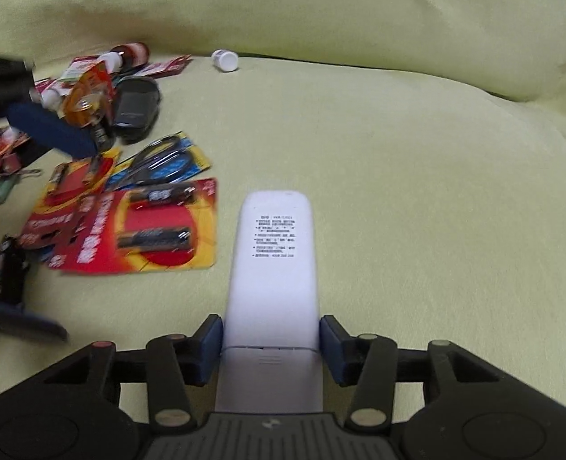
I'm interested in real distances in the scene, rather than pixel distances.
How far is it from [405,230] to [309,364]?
0.445 feet

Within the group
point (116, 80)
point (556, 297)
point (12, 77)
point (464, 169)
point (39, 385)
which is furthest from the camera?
point (116, 80)

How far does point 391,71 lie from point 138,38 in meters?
0.39

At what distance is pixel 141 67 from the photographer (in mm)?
441

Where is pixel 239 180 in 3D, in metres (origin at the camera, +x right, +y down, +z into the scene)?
(-0.033, -0.038, 0.251)

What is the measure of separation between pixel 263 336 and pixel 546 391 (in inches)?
7.34

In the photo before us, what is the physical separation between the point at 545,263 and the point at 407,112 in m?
0.23

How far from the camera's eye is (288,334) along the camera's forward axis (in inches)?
5.42

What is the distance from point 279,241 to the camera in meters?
0.17

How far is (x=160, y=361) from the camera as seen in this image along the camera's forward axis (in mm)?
79

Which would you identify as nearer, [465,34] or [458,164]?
[458,164]

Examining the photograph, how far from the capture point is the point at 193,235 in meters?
0.21

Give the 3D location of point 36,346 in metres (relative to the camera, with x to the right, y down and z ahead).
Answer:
(-0.151, 0.069, 0.157)

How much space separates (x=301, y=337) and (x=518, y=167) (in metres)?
0.34

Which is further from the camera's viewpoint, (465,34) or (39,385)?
(465,34)

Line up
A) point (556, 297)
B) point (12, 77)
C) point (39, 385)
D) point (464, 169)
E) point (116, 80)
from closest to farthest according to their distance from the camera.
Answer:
point (39, 385) < point (12, 77) < point (556, 297) < point (464, 169) < point (116, 80)

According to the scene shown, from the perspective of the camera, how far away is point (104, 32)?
1.315 feet

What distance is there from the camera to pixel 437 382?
6.7cm

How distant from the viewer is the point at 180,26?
1.373 feet

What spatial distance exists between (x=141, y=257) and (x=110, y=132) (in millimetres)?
175

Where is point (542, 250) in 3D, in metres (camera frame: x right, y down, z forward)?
(0.226, 0.013, 0.229)

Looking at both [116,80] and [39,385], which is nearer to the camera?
[39,385]

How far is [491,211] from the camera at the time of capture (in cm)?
25.3
